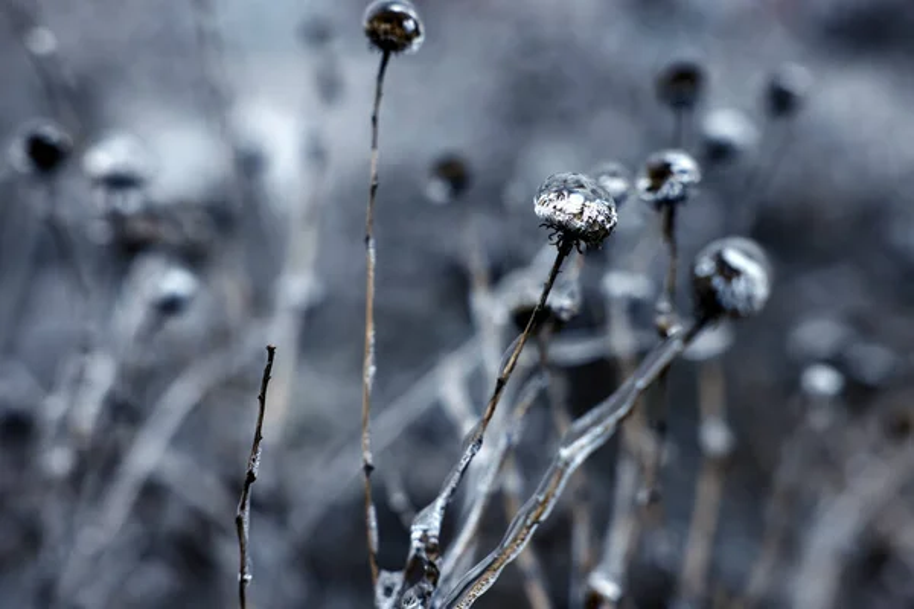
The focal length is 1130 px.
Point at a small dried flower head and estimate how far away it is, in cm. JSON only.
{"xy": [576, 209], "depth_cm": 13.2}
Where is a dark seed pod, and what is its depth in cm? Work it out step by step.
Pixel: (730, 279)
Edges: (706, 318), (754, 242)
Size in the image = √((754 − 706)² + (318 − 242)²) = 90 px
Real size ≈ 1.3 cm
Distance = focal length × real size / size in the image = 1130 × 1.3 / 90 = 16.3 cm
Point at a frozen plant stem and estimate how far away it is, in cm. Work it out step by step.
Pixel: (370, 329)
Edges: (375, 585), (384, 51)
Size in the image = √((384 − 375)² + (585 − 51)²) = 534 px
Real size ≈ 6.8 cm
Distance = focal length × real size / size in the image = 1130 × 6.8 / 534 = 14.4 cm
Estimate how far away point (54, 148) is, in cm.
20.5
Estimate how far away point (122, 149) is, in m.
0.209
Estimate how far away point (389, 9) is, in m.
0.155
